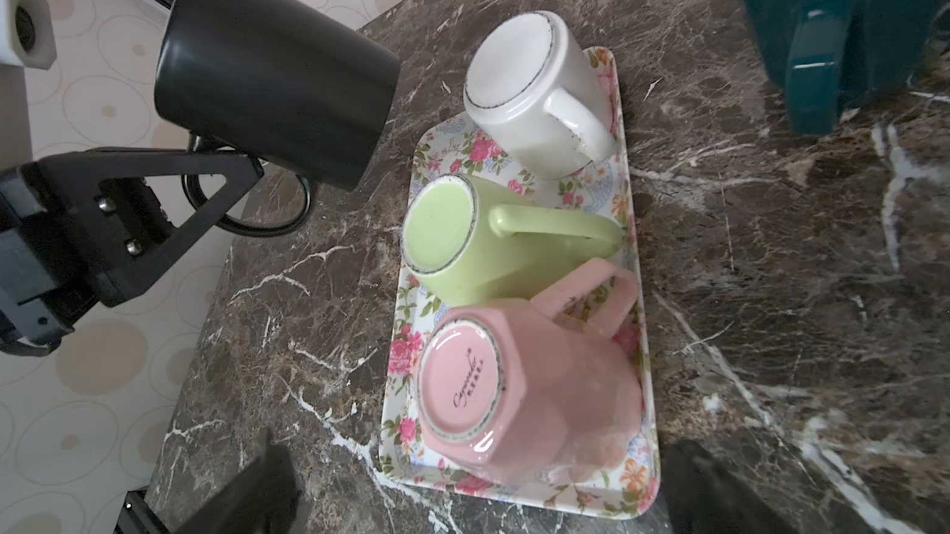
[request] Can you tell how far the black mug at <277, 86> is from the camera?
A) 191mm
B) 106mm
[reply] A
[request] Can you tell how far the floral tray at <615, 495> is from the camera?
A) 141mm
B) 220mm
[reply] B
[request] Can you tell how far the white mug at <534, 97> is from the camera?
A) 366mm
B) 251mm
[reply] B
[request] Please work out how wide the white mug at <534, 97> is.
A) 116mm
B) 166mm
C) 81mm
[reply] C
